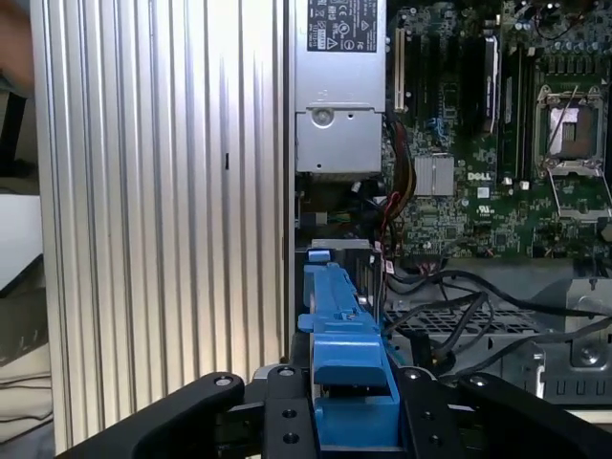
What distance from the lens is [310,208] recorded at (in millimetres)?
336

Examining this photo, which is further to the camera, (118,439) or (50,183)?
(50,183)

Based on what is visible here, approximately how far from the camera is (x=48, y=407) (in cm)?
58.8

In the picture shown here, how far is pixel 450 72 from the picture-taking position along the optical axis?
420mm

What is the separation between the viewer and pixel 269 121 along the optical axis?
0.454 m

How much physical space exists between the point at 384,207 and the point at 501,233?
163 millimetres

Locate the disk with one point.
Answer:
(338,316)

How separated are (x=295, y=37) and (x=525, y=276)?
0.375 metres

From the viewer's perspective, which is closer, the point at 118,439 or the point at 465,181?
the point at 118,439

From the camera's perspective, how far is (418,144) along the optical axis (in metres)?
0.426

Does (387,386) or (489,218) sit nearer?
(387,386)

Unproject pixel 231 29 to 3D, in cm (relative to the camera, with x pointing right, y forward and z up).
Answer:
(-8.7, 44.6, 24.4)

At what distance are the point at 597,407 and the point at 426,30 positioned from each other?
423mm

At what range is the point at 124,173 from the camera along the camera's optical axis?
0.460 metres

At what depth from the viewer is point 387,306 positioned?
1.447 feet

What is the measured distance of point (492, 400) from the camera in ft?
0.312

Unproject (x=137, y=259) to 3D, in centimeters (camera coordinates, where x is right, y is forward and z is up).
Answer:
(-20.6, 46.3, -3.0)

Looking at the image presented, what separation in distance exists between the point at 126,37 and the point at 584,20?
52.4 cm
